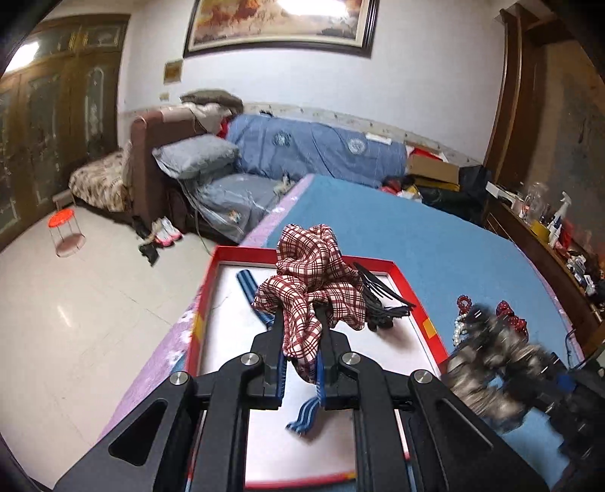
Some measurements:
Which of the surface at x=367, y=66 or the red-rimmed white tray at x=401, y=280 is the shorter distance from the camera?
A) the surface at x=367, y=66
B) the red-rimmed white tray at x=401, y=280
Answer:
B)
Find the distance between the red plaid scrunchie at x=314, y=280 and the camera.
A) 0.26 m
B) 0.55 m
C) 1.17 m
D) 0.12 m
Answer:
D)
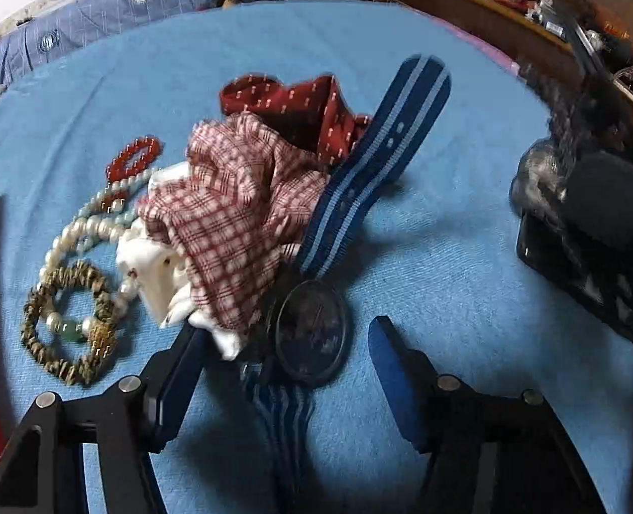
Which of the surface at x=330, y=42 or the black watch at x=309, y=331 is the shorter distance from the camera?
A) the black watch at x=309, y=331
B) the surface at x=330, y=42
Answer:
A)
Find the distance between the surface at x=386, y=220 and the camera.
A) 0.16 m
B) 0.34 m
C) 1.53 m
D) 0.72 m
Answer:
A)
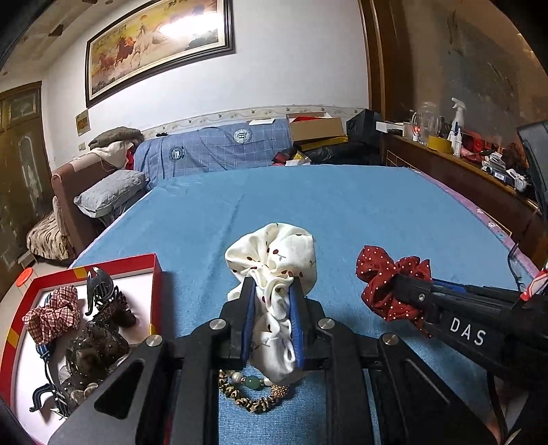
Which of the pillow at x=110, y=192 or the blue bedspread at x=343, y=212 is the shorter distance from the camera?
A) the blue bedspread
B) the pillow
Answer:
A)
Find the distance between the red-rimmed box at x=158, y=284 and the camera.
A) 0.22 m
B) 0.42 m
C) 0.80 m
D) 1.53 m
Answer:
A)
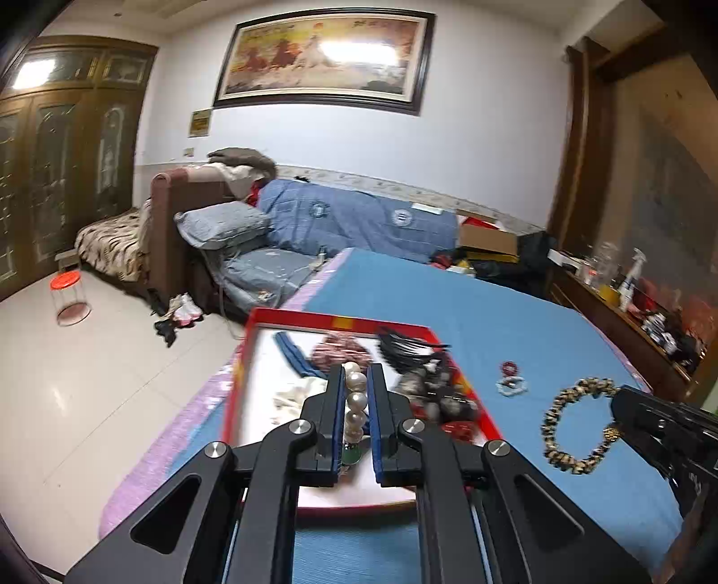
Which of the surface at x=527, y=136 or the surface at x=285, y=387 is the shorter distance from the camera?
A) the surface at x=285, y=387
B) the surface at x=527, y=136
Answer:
A)
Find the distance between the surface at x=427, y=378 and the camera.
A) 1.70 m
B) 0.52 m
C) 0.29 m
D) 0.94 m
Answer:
C)
